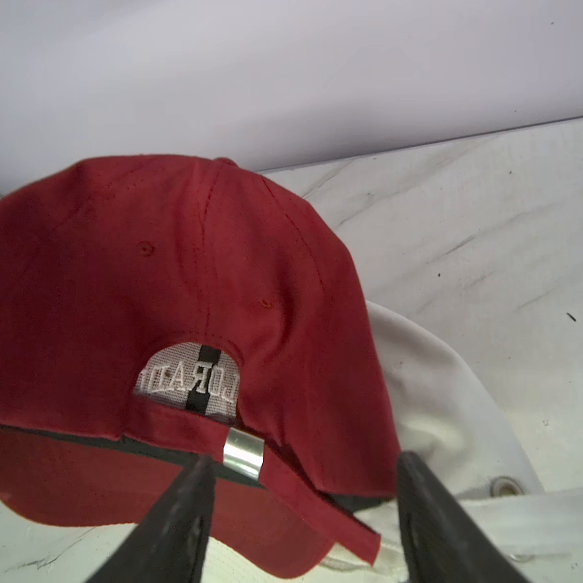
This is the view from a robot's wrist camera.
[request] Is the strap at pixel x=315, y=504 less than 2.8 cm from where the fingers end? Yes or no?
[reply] No
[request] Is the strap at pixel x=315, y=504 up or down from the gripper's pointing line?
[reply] Down
